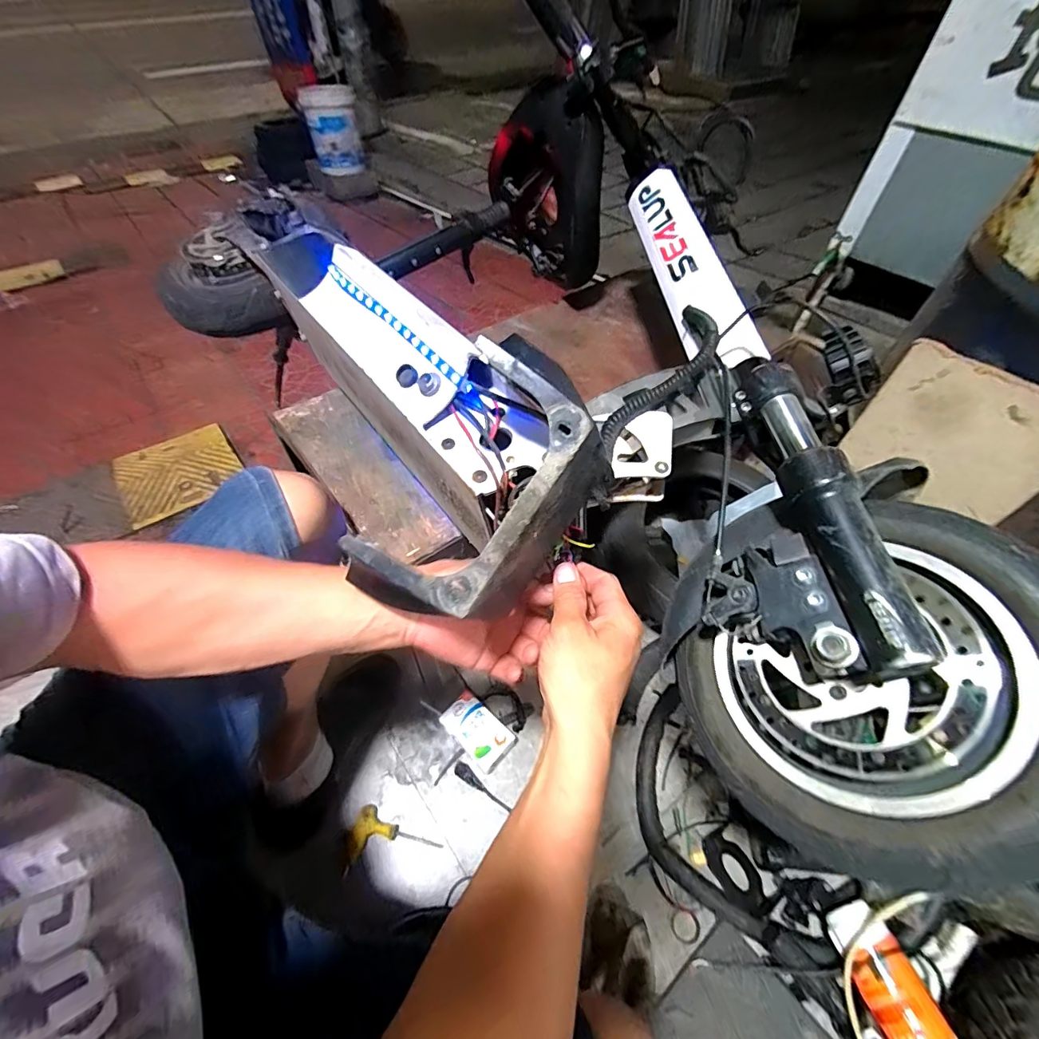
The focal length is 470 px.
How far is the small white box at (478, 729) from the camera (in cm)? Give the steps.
Endpoints: (449, 707), (501, 760)
Actual size: about 11.7 cm
Size in the image = sqrt((501 - 449)^2 + (760 - 707)^2) = 74 px
Depth = focal length * actual size / size in the image = 470 * 11.7 / 74 = 74.3 cm
